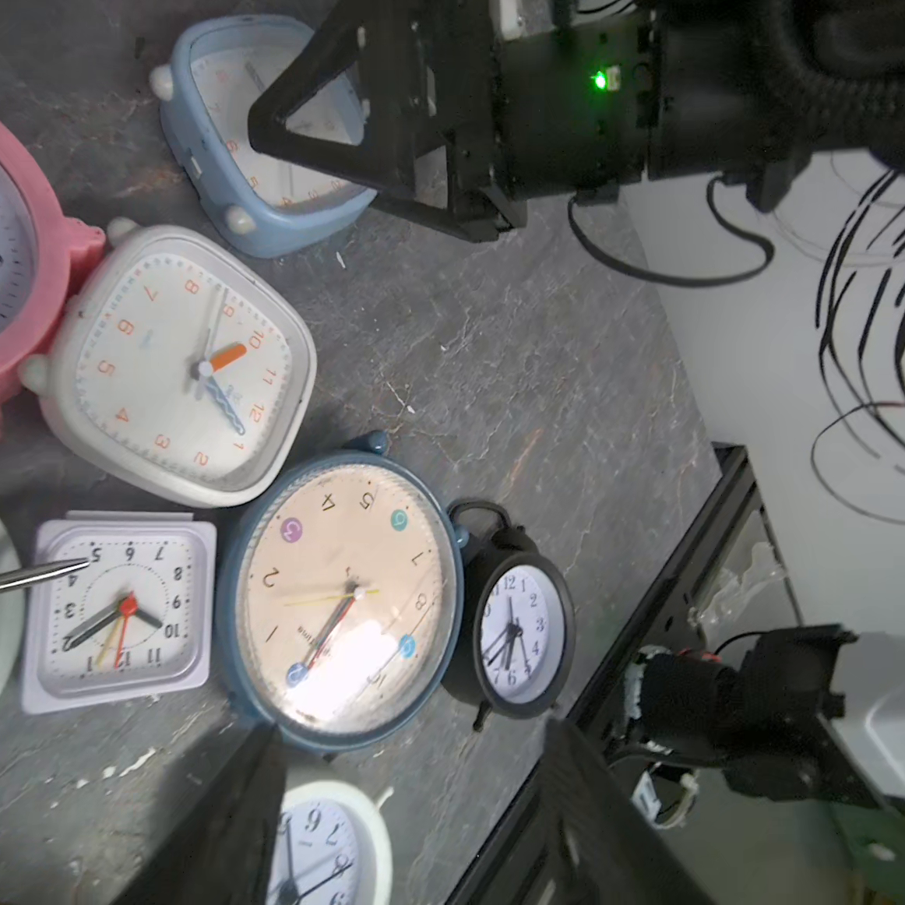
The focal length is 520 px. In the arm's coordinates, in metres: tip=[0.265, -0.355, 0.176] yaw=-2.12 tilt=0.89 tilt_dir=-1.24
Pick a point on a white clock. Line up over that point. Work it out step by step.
White clock: at (173, 381)
Going straight down, the gripper lands at: (196, 634)
Offset right in the picture ≈ -0.016 m
Offset up in the picture ≈ 0.090 m
Picture right, in the arm's axes = (cos(yaw), sin(yaw)) = (cos(-2.12), sin(-2.12)) = (-0.522, -0.853)
Picture up, in the arm's axes = (-sin(yaw), cos(yaw)) = (0.853, -0.522)
Move = offset right × picture right + offset up × picture up = -0.016 × (-0.522, -0.853) + 0.090 × (0.853, -0.522) = (0.085, -0.033) m
Goal = tip + move = (0.265, -0.355) + (0.085, -0.033) = (0.350, -0.388) m
Length of the move = √(0.085² + (-0.033)²) = 0.091 m
Lined up before moving (within 0.02 m)? 0.091 ≥ 0.02, so no
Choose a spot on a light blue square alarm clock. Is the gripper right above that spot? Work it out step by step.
Light blue square alarm clock: at (276, 206)
Going straight down, the gripper lands at: (196, 634)
Offset right in the picture ≈ 0.024 m
Offset up in the picture ≈ 0.179 m
Picture right, in the arm's axes = (cos(yaw), sin(yaw)) = (cos(-2.12), sin(-2.12)) = (-0.522, -0.853)
Picture up, in the arm's axes = (-sin(yaw), cos(yaw)) = (0.853, -0.522)
Move = offset right × picture right + offset up × picture up = 0.024 × (-0.522, -0.853) + 0.179 × (0.853, -0.522) = (0.140, -0.114) m
Goal = tip + move = (0.265, -0.355) + (0.140, -0.114) = (0.405, -0.469) m
Length of the move = √(0.140² + (-0.114)²) = 0.181 m
Lined up (within 0.02 m)? 0.181 ≥ 0.02, so no
